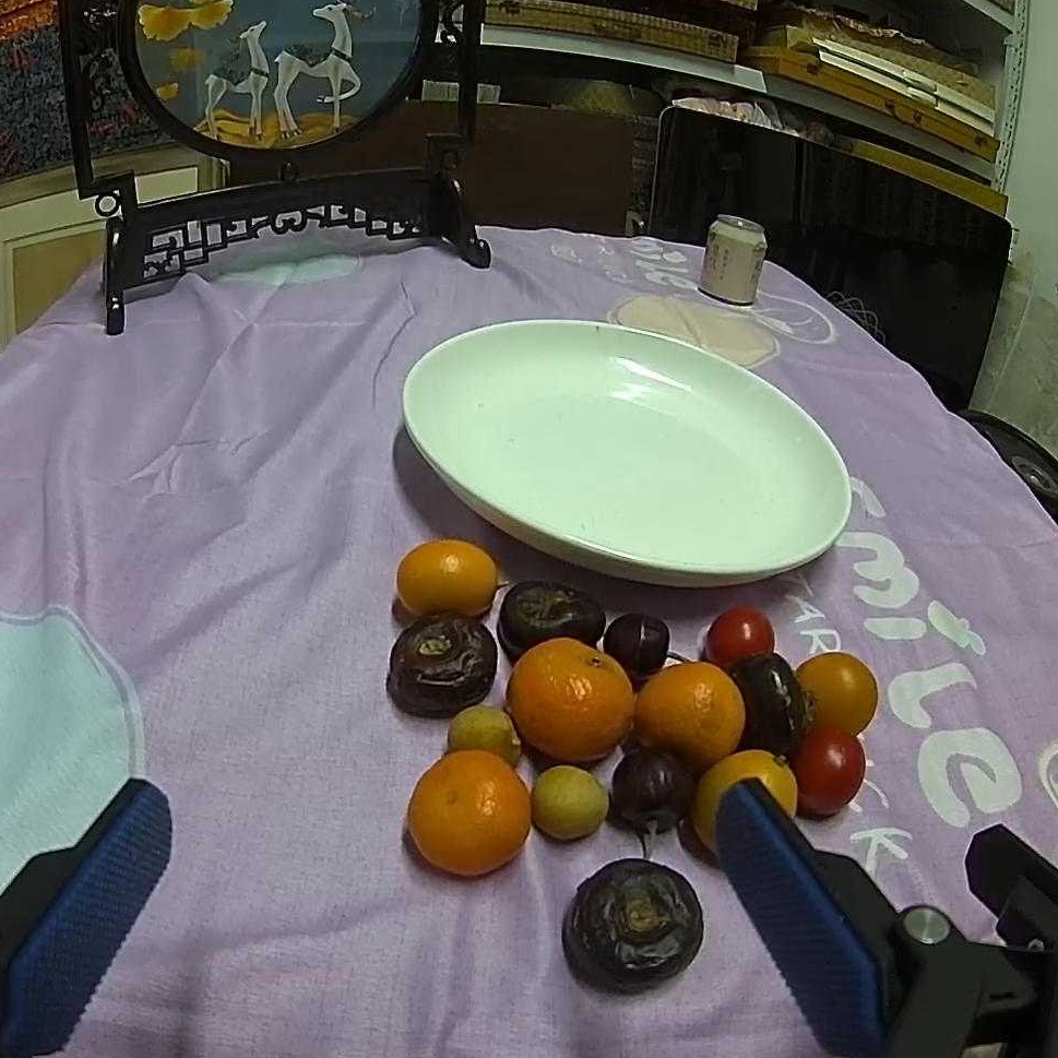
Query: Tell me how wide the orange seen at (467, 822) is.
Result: Approximately 0.037 m.
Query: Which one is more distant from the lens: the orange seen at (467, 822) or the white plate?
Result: The white plate.
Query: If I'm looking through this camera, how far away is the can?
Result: Approximately 0.590 m.
